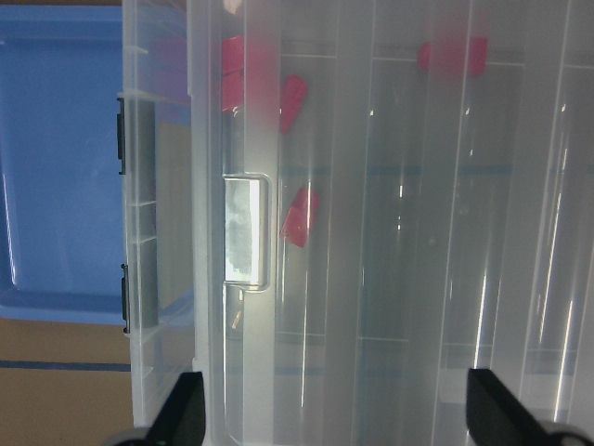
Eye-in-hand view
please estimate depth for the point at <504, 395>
roughly 12.4 centimetres
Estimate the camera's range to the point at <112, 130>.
roughly 46.7 centimetres
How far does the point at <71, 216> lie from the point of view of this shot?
roughly 48.5 centimetres
